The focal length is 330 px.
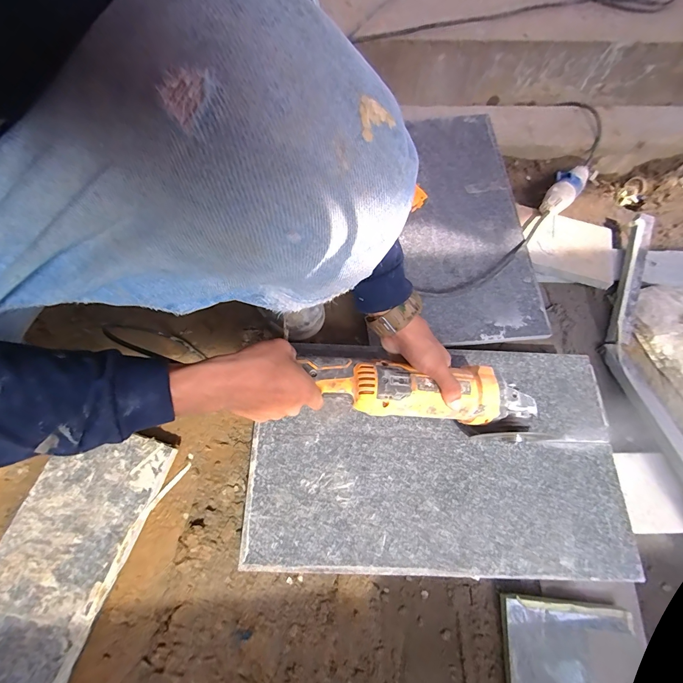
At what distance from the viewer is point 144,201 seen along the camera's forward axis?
11.9cm

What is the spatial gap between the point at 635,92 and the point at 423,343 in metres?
1.293

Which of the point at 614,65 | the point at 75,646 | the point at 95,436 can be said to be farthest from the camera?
the point at 614,65

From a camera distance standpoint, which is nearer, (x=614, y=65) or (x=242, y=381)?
(x=242, y=381)

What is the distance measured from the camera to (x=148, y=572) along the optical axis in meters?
0.426

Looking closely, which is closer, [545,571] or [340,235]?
[340,235]

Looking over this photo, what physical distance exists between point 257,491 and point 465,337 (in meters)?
0.382

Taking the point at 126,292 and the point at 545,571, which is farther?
the point at 545,571

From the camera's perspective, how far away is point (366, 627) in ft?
1.341

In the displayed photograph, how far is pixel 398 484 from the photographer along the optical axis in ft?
1.435

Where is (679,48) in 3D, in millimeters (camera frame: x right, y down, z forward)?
(923, -799, 906)

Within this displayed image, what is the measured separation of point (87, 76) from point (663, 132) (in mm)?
1070

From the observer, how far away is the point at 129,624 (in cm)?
40.5

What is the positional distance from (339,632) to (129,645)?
0.820 feet

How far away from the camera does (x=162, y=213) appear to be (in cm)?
11.8

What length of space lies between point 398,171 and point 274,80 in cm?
5.6

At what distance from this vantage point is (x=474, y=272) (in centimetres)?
56.4

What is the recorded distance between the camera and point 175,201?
11.3cm

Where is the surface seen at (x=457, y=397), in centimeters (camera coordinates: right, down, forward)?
(13.4, 6.5, 38.5)

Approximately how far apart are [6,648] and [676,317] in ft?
3.513

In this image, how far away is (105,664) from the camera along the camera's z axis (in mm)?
390

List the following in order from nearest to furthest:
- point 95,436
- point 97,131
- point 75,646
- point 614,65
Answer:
point 97,131 < point 95,436 < point 75,646 < point 614,65

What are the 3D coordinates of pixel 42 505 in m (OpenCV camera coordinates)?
(-0.389, 0.213, 0.432)
